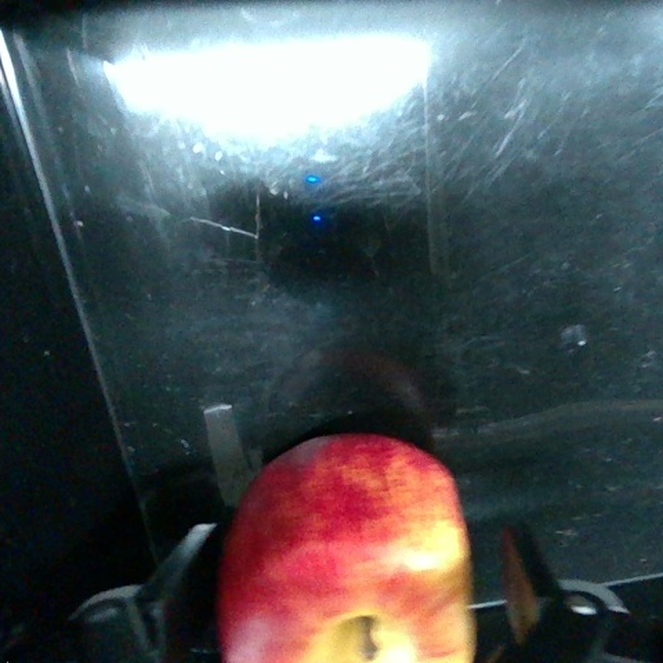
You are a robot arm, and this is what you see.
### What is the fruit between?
The fruit is between the two fingers of the gripper.

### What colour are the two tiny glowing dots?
The two tiny dots are blue.

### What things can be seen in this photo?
An apple, gripper fingers, a scratched dark surface

